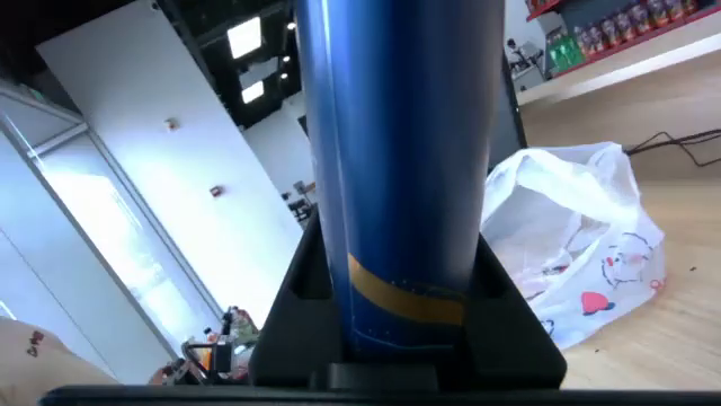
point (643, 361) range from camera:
32 centimeters
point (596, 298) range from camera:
36 centimeters
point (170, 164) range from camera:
311 centimeters
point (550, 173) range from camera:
48 centimeters
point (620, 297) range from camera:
35 centimeters
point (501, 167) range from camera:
56 centimeters
